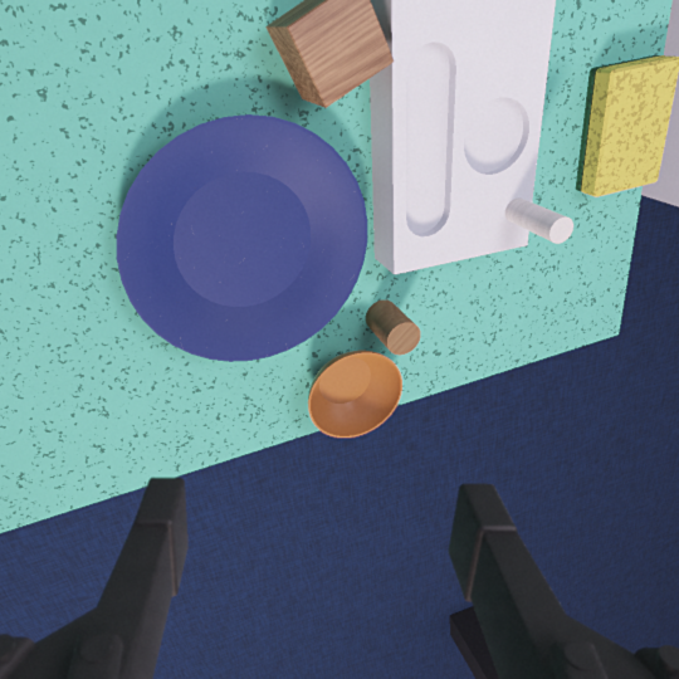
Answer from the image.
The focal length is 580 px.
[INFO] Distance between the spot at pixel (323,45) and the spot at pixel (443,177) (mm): 134
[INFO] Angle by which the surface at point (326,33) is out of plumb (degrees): 90
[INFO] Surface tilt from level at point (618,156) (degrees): 0
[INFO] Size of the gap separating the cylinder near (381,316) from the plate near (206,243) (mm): 35
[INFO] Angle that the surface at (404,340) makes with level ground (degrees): 0
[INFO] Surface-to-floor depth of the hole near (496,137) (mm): 7
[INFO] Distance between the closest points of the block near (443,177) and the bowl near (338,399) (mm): 69
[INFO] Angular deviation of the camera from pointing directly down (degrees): 35
